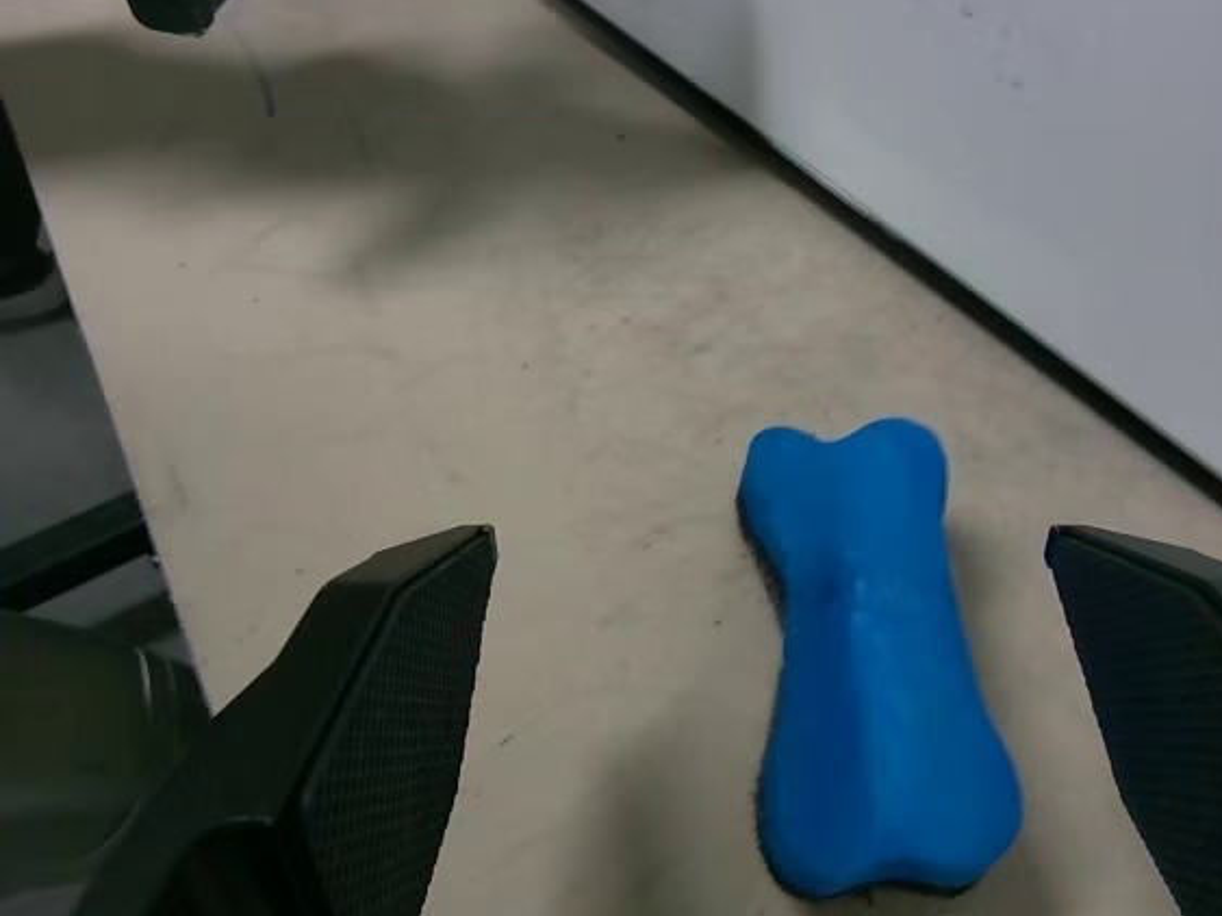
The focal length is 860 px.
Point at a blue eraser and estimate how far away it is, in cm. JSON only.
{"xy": [890, 780], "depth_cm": 11.9}
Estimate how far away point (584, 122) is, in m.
0.243
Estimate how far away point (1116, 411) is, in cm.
18.6
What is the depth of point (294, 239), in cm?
21.2
